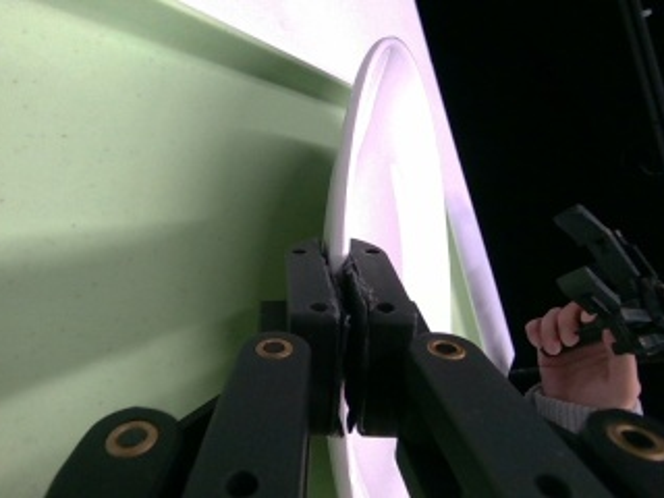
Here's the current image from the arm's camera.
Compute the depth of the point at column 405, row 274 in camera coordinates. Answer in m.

0.245 metres

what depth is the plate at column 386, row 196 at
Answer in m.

0.228 metres

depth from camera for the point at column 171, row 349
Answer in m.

0.108 metres

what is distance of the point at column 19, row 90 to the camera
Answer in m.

0.086 metres

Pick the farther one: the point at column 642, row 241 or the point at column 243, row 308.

the point at column 642, row 241

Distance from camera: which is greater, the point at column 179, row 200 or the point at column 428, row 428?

the point at column 179, row 200

